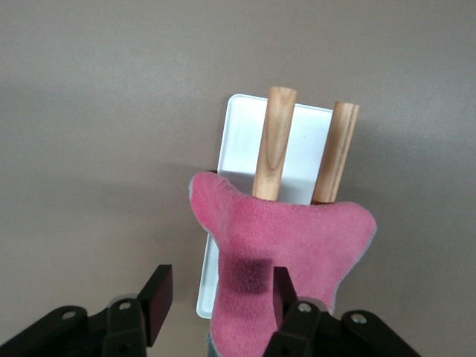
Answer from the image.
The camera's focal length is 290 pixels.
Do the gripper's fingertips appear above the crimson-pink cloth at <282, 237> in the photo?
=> no
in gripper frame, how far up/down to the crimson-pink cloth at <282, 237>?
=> up by 2.9 centimeters
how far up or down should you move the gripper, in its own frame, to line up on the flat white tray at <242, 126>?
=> up by 10.3 centimeters
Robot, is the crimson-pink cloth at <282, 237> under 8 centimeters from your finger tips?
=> yes
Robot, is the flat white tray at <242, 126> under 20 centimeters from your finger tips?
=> yes
